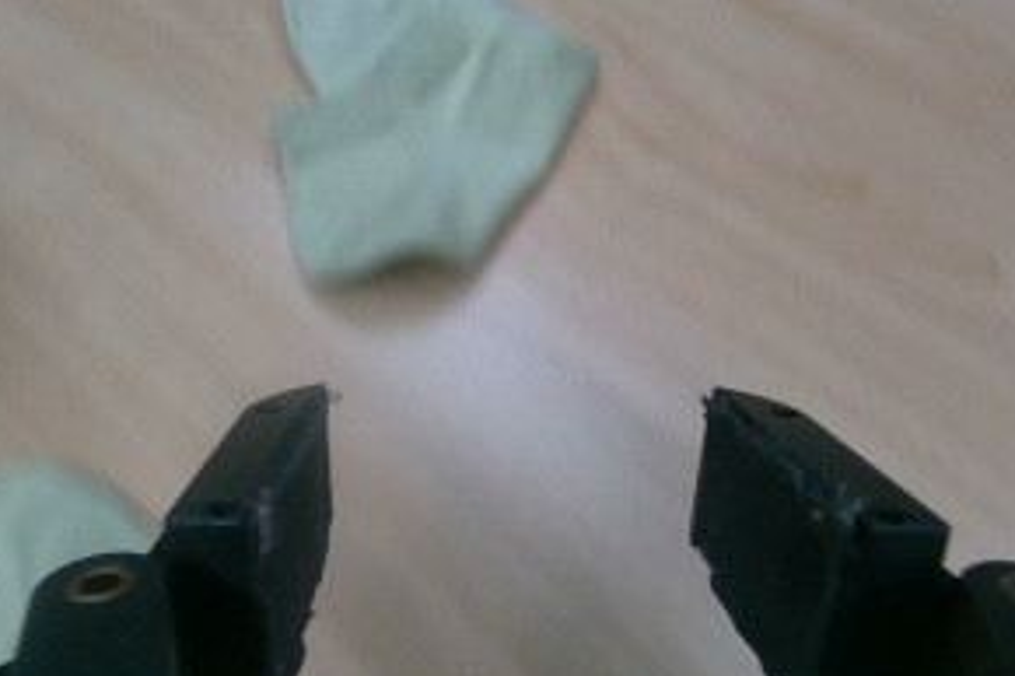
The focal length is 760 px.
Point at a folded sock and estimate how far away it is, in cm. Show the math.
Location: (428, 127)
Edge pixels: (274, 138), (568, 138)
Span in the image = 568 - 274 = 294 px
Real span ≈ 9.0 cm
Distance from the camera = focal length * real span / span in the image = 760 * 9.0 / 294 = 23.3 cm
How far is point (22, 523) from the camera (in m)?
0.184
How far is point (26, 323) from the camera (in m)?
0.207
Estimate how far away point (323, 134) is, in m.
0.233
